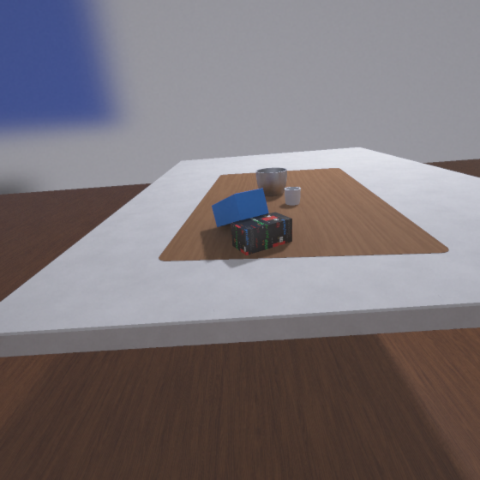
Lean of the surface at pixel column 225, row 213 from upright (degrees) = 0
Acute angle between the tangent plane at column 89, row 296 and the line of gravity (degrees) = 90
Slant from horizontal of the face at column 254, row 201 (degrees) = 68
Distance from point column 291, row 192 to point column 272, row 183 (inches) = 3.2
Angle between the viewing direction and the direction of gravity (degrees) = 68
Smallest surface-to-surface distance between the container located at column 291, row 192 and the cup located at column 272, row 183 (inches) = 1.8
